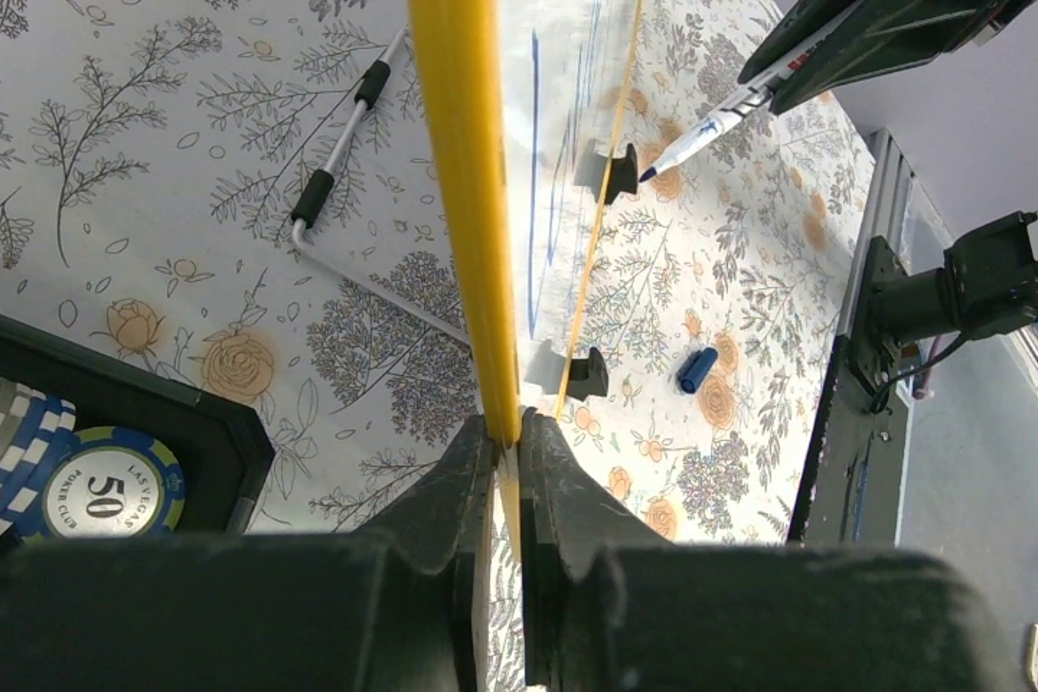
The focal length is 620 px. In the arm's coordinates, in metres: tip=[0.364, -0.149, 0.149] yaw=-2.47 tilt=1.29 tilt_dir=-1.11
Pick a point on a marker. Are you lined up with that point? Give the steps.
Marker: pixel (747, 100)
Spot straight below the gripper: (324, 492)
Offset right in the picture ≈ 0.089 m
Offset up in the picture ≈ 0.131 m
Picture right, in the arm's axes = (cos(yaw), sin(yaw)) = (cos(-2.47), sin(-2.47)) = (-0.783, -0.622)
Picture up, in the arm's axes = (-sin(yaw), cos(yaw)) = (0.622, -0.783)
Move = offset right × picture right + offset up × picture up = 0.089 × (-0.783, -0.622) + 0.131 × (0.622, -0.783) = (0.012, -0.158) m
New position = tip + move = (0.364, -0.149) + (0.012, -0.158) = (0.376, -0.307) m
Length of the move = √(0.012² + (-0.158)²) = 0.158 m
Lined up (within 0.02 m)? 0.158 ≥ 0.02, so no
